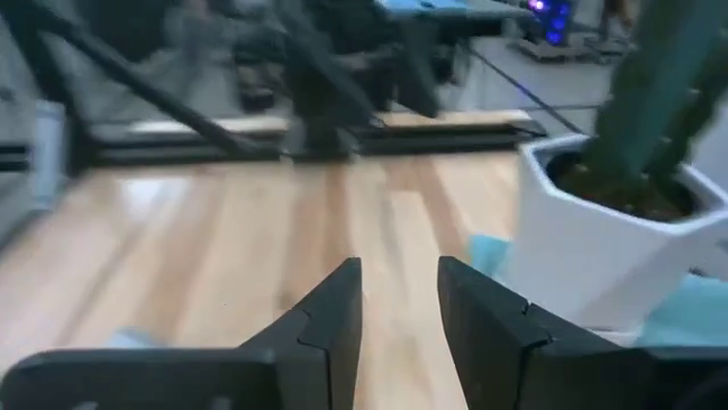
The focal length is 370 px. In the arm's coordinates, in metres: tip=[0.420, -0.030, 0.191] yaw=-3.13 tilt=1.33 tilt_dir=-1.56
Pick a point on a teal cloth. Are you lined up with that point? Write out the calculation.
Teal cloth: at (686, 322)
Spot straight below the gripper: below the image
Gap right in the image ≈ 0.264 m
Gap up in the image ≈ 0.122 m
Image right, in the arm's axes = (cos(yaw), sin(yaw)) = (cos(-3.13), sin(-3.13)) = (-1.000, -0.012)
Image up, in the arm's axes = (-sin(yaw), cos(yaw)) = (0.012, -1.000)
Move = gap right * image right + gap up * image up = 0.264 * (-1.000, -0.012) + 0.122 * (0.012, -1.000) = (-0.263, -0.125) m
Target = tip + move = (0.420, -0.030) + (-0.263, -0.125) = (0.157, -0.155) m
Distance to move = sqrt((-0.263)^2 + (-0.125)^2) = 0.291 m
Lined up (within 0.02 m)? 0.291 >= 0.02, so no
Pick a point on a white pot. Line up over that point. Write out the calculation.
White pot: at (597, 262)
Spot straight below the gripper: below the image
Gap right in the image ≈ 0.152 m
Gap up in the image ≈ 0.110 m
Image right, in the arm's axes = (cos(yaw), sin(yaw)) = (cos(-3.13), sin(-3.13)) = (-1.000, -0.012)
Image up, in the arm's axes = (-sin(yaw), cos(yaw)) = (0.012, -1.000)
Move = gap right * image right + gap up * image up = 0.152 * (-1.000, -0.012) + 0.110 * (0.012, -1.000) = (-0.151, -0.112) m
Target = tip + move = (0.420, -0.030) + (-0.151, -0.112) = (0.269, -0.142) m
Distance to move = sqrt((-0.151)^2 + (-0.112)^2) = 0.188 m
Lined up to begin with (within 0.02 m)? 0.188 >= 0.02, so no
